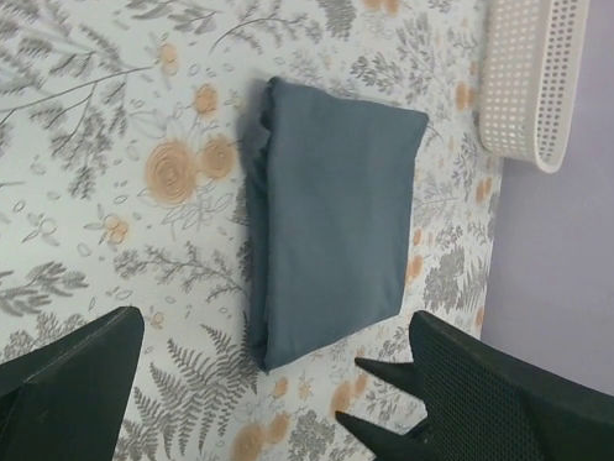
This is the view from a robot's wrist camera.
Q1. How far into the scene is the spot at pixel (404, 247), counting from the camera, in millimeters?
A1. 537 mm.

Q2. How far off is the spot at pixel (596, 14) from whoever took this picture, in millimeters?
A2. 835 mm.

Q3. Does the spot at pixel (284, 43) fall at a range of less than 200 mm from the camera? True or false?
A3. False.

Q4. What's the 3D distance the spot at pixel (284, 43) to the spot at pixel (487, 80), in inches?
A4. 17.7 in.

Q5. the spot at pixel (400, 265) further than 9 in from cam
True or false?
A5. True.

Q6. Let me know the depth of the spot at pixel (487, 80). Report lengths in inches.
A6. 28.5 in.

